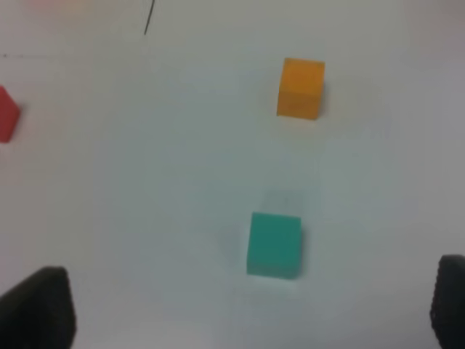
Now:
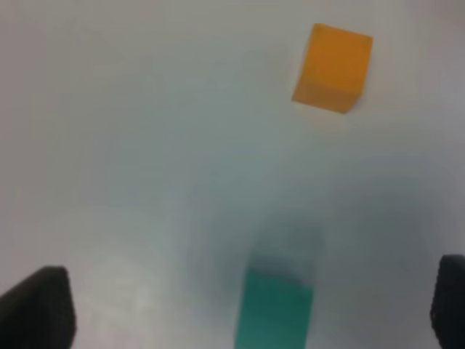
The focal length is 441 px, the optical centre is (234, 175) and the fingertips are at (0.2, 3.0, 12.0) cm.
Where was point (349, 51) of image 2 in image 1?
[309, 71]
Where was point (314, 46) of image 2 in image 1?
[285, 70]
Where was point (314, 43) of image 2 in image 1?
[286, 69]
